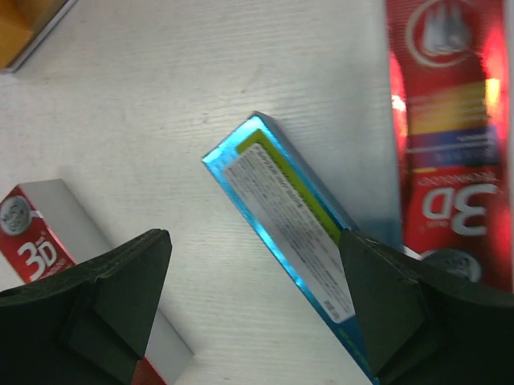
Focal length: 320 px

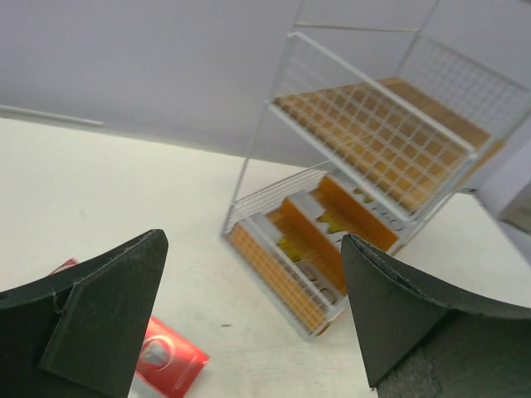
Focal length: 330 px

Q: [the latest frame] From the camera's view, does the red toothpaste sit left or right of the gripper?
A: Left.
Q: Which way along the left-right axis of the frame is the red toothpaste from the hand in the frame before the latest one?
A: Right.
